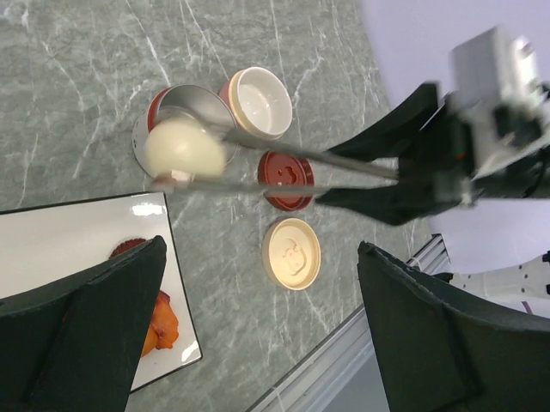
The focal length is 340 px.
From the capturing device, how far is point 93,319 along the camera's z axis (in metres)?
0.092

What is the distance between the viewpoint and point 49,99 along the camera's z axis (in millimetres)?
372

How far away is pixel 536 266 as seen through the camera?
0.487m

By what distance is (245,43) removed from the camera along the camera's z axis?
58.7 centimetres

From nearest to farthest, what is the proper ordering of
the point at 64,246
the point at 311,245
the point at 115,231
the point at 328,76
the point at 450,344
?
the point at 450,344 → the point at 64,246 → the point at 115,231 → the point at 311,245 → the point at 328,76

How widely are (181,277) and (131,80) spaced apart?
266 millimetres

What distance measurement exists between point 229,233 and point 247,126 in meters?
0.160

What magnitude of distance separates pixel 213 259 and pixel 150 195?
12.8 centimetres

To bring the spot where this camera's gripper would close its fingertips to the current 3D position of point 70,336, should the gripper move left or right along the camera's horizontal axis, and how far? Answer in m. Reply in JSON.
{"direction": "left", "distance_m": 0.044}

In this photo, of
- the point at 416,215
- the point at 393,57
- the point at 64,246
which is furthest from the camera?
the point at 393,57

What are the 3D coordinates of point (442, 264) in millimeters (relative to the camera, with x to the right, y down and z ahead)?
(471, 159, 936)

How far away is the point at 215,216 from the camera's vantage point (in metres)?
0.486

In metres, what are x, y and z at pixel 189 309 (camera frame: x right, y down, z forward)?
(-0.105, 0.127, 0.419)

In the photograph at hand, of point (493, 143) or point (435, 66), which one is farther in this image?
point (435, 66)

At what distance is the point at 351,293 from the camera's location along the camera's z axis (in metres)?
0.656

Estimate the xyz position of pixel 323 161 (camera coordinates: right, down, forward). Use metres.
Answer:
(0.045, -0.042, 0.308)

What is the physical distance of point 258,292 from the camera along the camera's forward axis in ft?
1.681

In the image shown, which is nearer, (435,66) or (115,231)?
(115,231)

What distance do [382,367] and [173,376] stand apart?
36.8cm

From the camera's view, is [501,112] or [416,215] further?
[416,215]

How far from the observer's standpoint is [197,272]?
0.453 metres

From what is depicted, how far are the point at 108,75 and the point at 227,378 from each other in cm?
42.6

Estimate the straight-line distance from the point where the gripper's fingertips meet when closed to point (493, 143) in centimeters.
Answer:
15.3

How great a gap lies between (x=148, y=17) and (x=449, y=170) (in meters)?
0.457

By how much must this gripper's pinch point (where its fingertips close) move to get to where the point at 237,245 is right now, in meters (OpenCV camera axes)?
(-0.048, 0.039, 0.353)

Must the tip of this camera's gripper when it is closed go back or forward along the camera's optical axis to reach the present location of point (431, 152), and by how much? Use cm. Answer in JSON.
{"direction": "forward", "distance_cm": 9.4}

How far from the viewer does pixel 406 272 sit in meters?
0.104
